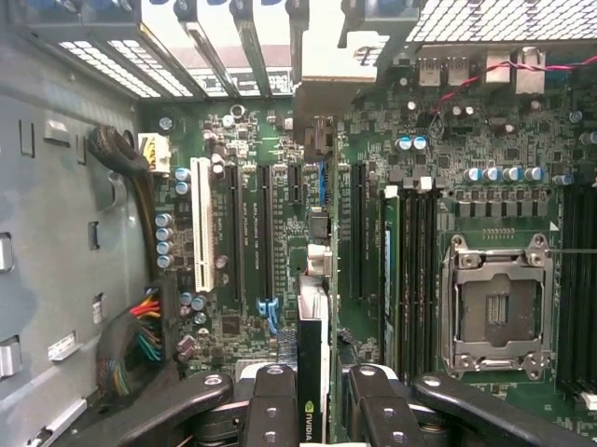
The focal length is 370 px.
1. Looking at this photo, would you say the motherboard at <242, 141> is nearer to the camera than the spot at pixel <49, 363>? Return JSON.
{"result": false}
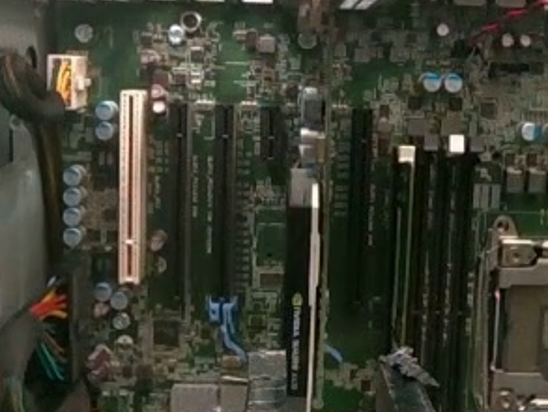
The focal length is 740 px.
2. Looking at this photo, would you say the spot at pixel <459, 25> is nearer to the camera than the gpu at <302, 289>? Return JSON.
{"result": false}
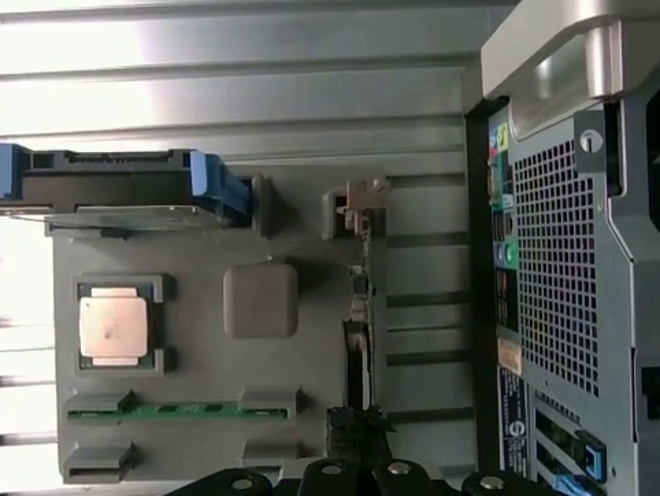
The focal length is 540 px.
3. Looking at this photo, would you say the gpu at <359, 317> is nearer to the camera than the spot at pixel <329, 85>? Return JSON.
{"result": true}
